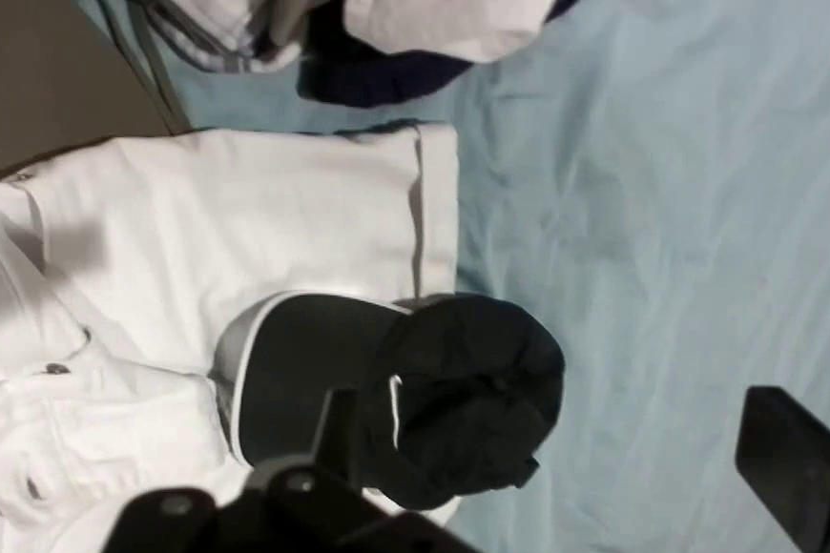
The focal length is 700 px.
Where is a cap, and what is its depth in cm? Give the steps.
Location: (479, 381)
Edges: (386, 495), (389, 304)
Size in pixels = sqrt((389 - 386)^2 + (495 - 304)^2) = 191 px
Physical size ≈ 12.4 cm
Depth = focal length * physical size / size in pixels = 700 * 12.4 / 191 = 45.4 cm
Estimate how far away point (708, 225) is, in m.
0.676
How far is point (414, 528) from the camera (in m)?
0.096
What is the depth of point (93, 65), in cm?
32.5
